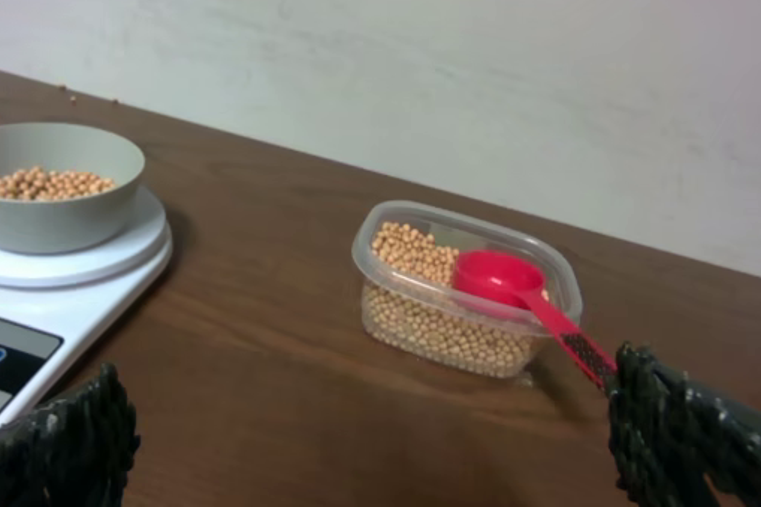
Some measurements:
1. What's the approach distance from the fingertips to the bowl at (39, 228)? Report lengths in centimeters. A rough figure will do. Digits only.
18
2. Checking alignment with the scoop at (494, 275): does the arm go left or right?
right
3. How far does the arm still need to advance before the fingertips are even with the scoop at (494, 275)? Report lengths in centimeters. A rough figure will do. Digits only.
24
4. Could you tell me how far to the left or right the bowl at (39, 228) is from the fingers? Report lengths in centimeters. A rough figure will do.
19 left
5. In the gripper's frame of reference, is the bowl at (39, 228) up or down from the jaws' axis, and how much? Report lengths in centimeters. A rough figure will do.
4 down
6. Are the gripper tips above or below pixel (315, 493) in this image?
above
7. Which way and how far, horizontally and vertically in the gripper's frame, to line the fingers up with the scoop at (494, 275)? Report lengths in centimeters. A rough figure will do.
10 right; 10 down
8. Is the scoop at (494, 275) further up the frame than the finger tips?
yes
